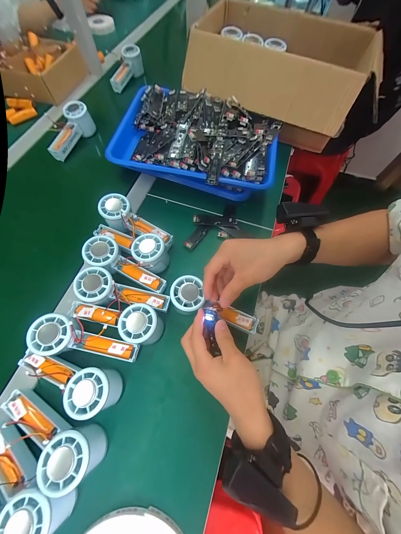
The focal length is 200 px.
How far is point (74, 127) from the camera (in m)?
0.476
